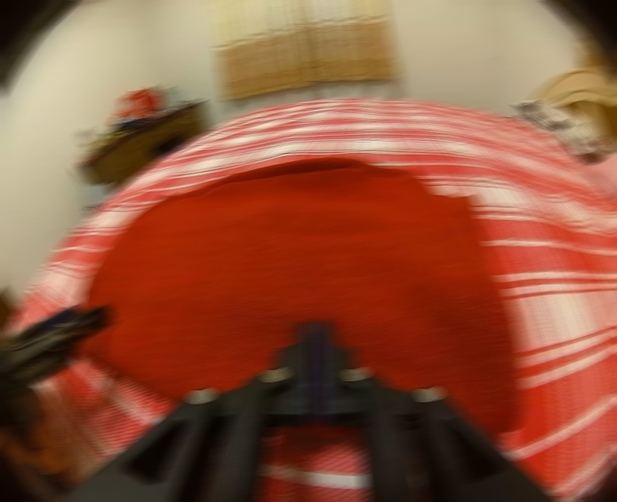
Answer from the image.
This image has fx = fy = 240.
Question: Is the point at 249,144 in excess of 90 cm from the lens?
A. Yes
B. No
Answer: B. No

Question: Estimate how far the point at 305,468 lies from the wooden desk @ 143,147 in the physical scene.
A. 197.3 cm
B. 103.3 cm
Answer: A. 197.3 cm

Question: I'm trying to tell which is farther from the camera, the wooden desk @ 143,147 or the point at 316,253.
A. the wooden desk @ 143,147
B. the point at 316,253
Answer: A. the wooden desk @ 143,147

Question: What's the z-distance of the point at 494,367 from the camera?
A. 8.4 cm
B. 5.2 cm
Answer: A. 8.4 cm

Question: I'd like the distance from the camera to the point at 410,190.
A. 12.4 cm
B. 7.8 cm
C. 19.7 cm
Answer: C. 19.7 cm

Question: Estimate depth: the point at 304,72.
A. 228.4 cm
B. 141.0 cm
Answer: B. 141.0 cm

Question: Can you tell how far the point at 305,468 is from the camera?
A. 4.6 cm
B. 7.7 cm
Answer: B. 7.7 cm

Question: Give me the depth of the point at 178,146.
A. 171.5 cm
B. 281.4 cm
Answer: A. 171.5 cm

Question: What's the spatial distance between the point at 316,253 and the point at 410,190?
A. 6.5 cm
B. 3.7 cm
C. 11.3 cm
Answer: C. 11.3 cm

